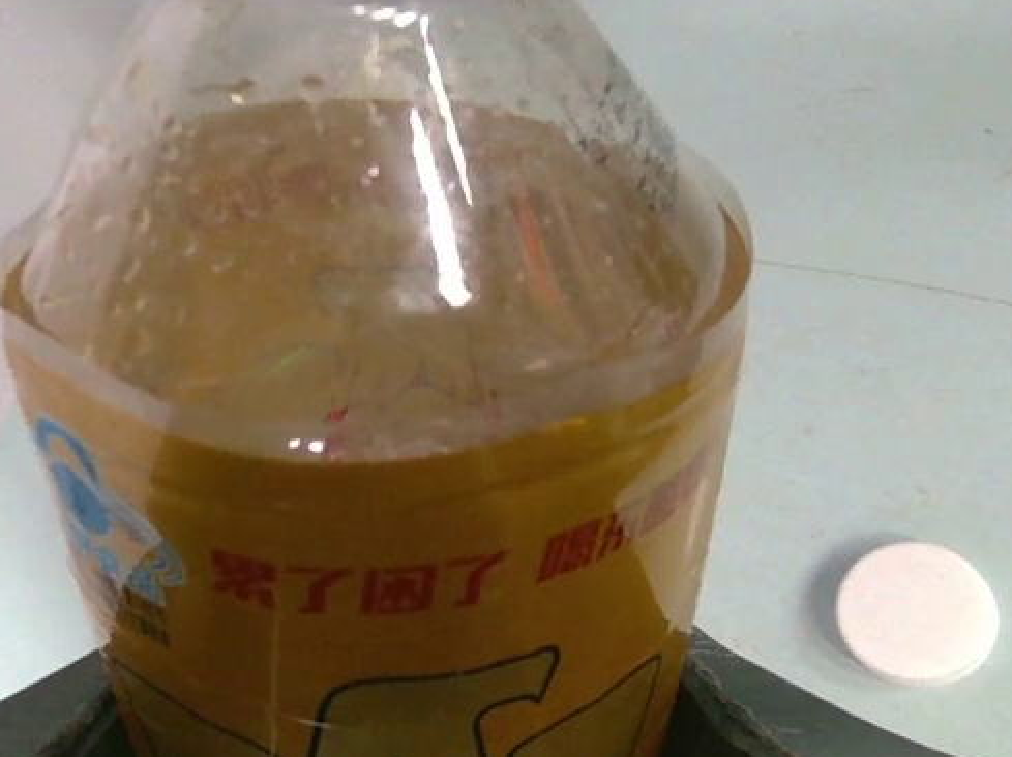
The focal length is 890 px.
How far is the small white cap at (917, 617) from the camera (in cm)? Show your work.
Actual size: about 3.8 cm
Opposite edges: (917, 542), (917, 683)
Apparent size = 683 - 542 = 141 px
Depth = focal length * actual size / apparent size = 890 * 3.8 / 141 = 24.0 cm
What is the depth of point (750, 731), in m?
0.082
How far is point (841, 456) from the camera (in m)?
0.276
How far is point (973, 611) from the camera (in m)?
0.234
